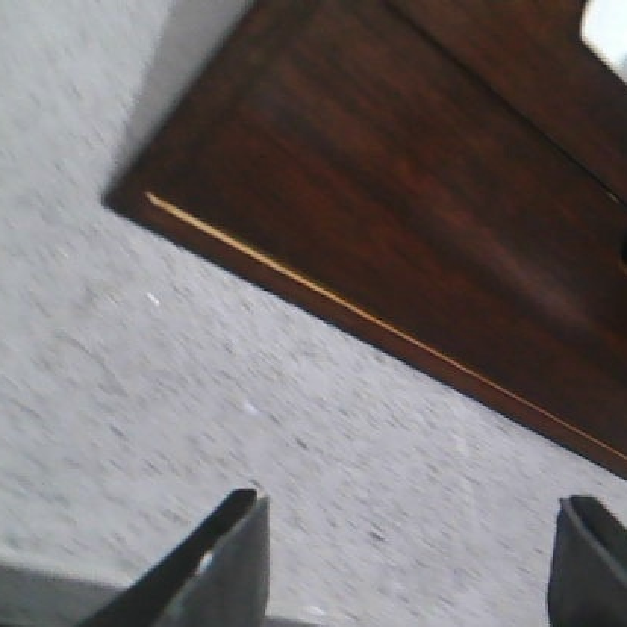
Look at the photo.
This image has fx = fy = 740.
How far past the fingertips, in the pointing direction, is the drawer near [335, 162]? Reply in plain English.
Close to 15.1 centimeters.
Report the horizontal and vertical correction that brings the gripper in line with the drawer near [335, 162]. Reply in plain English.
Move 2.5 centimeters left and 3.8 centimeters up.
